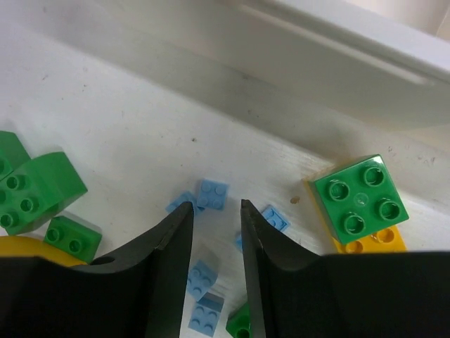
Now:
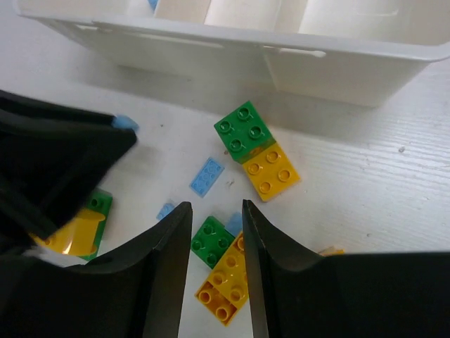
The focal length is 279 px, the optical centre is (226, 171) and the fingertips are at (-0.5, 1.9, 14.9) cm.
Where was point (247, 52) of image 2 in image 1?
out of view
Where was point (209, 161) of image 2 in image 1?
[269, 210]
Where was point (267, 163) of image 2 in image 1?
[373, 241]
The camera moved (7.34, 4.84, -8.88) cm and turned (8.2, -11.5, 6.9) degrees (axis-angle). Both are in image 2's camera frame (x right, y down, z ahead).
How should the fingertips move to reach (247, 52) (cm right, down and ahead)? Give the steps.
Same point in image 1: out of view, so can't triangulate
Depth ≈ 15.5 cm
Right of the camera = (x - centre x) × depth / focal length = (247 - 226) × 15.5 / 279 = 1.2 cm
Down from the camera = (y - centre y) × depth / focal length = (52 - 171) × 15.5 / 279 = -6.6 cm
From the fingertips = (right, down, depth) - fingertips = (1.2, -6.6, 15.5) - (-0.5, 1.9, 14.9) = (1.7, -8.5, 0.6) cm
Between the fingers? no
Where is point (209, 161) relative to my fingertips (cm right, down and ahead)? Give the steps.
Same point in image 1: (269, 210)
Lens distortion: small
Corrected for the turn = (269, 210) rotated by (-8.2, 11.5, -6.9) degrees = (339, 246)
Disparity in x = 339 - 209 = 130 px
Pixels from centre = 339 - 226 = 113 px
Depth = (focal length × move right - pixels from centre × move ahead) / disparity = (279 × 7.34 - 113 × (-8.88)) / 130 = (2047.86 - (-1003.44)) / 130 = 3051.3 / 130 = 23.5 cm
Right of the camera = (x - centre x) × depth / focal length = (209 - 226) × 23.5 / 279 = -1.4 cm
Down from the camera = (y - centre y) × depth / focal length = (161 - 171) × 23.5 / 279 = -0.8 cm
From the fingertips = (right, down, depth) - fingertips = (-1.4, -0.8, 23.5) - (-0.5, 1.9, 14.9) = (-0.9, -2.7, 8.6) cm
Between the fingers? no
